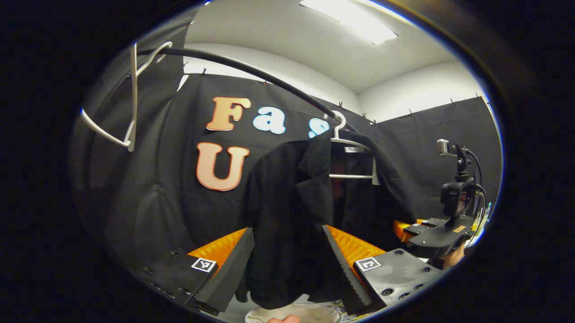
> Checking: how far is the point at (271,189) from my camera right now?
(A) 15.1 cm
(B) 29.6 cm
(B)
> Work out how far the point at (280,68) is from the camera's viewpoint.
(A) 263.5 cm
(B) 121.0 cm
(B)
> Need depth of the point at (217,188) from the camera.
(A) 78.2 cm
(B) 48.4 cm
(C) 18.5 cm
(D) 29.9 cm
(A)
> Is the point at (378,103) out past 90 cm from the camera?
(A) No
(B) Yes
(B)
